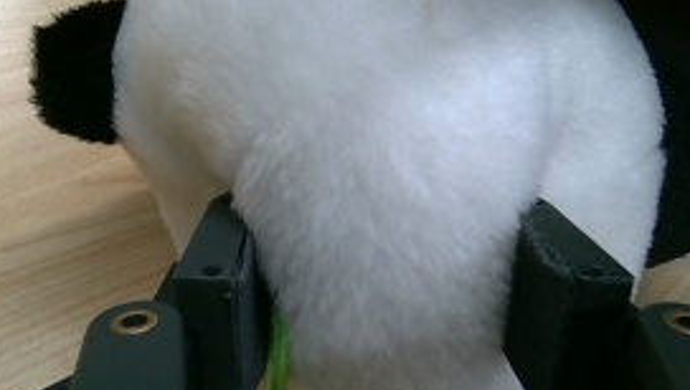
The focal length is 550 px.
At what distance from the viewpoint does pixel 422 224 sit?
0.306 feet

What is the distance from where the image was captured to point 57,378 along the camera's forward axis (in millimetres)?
129

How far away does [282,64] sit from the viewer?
0.328 ft

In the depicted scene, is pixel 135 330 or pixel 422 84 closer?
pixel 135 330

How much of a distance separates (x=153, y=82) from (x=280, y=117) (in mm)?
33

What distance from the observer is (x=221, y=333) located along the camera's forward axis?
0.074 metres

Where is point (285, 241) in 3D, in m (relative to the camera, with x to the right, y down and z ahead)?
(-0.010, 0.008, 0.095)

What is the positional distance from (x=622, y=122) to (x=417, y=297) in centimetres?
5.7

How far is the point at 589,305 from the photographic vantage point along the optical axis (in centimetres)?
7.0

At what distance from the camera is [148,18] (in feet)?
0.368

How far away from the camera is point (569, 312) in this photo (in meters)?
0.070

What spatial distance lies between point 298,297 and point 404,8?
0.180 feet

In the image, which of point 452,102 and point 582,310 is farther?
point 452,102

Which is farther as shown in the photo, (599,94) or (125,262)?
(125,262)

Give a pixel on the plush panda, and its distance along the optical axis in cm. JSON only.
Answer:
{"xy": [391, 148], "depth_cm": 9.3}

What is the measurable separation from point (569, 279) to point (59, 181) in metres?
0.149

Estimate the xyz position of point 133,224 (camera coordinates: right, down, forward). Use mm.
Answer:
(-64, 9, 164)

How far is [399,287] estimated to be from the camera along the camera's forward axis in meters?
0.094
